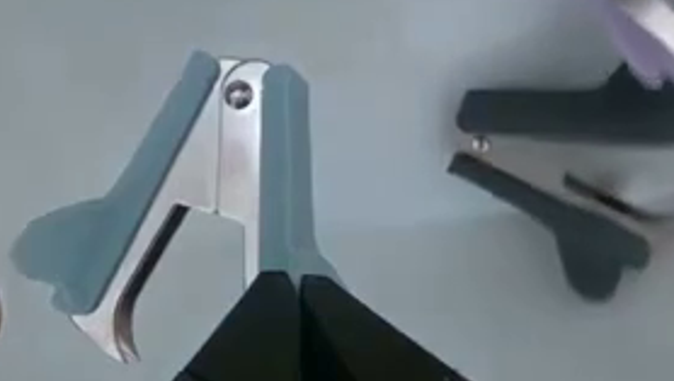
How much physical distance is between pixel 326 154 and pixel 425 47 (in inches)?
1.60

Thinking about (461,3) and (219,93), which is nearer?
(219,93)

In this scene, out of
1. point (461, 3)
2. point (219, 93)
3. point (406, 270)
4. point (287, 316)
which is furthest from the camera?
point (406, 270)

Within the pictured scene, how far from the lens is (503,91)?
19.3cm

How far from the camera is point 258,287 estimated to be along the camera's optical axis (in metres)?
0.100

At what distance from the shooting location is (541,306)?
206mm

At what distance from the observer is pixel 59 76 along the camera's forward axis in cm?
19.4

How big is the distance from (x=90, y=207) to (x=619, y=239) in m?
0.124

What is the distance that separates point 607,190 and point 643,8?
0.048m

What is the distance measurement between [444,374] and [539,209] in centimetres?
12.6

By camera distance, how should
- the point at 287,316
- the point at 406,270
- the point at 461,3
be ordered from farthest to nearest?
1. the point at 406,270
2. the point at 461,3
3. the point at 287,316

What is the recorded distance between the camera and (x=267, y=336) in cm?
8.4

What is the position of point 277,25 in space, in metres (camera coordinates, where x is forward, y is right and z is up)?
(0.185, -0.014, 0.039)

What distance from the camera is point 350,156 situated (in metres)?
0.212

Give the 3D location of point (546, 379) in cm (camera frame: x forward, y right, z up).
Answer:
(19.5, 4.8, -4.4)

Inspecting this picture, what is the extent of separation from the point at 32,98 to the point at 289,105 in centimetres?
9.5

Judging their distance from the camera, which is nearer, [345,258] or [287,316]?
[287,316]

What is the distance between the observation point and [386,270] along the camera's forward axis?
22.6cm

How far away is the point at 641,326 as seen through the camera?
19.4 centimetres

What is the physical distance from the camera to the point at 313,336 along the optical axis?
88 millimetres

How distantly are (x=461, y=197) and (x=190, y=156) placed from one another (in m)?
0.107

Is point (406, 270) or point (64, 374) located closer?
point (64, 374)

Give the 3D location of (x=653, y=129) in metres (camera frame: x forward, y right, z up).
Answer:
(0.172, 0.064, 0.013)
